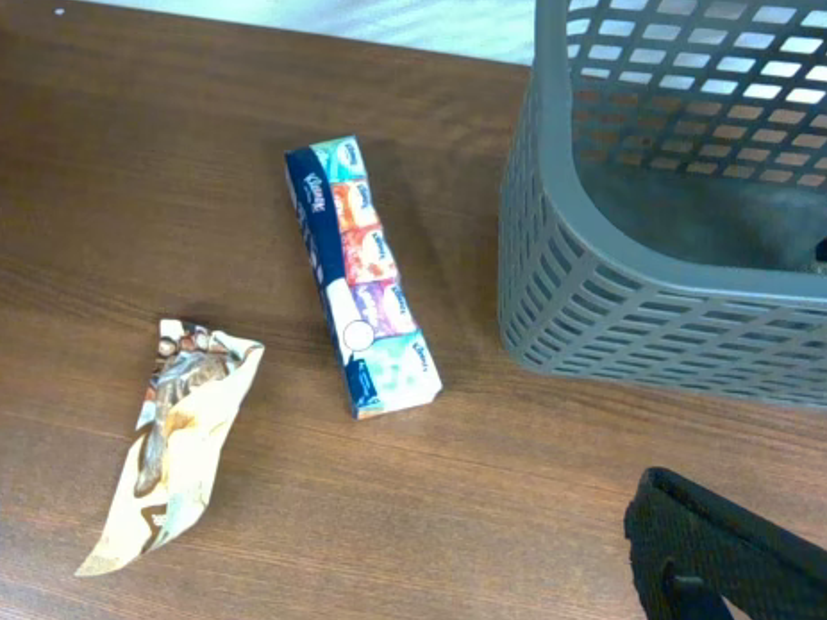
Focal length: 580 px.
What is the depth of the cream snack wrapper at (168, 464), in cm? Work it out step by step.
True span ≈ 18.0 cm
Endpoints: (138, 555), (214, 332)
Span in the image = √((214 - 138)² + (555 - 332)²) = 236 px
Distance from the camera = focal length · true span / span in the image = 580 · 18.0 / 236 = 44.2 cm
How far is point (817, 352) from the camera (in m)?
0.350
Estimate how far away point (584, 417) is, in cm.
52.0
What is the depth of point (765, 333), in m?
0.333
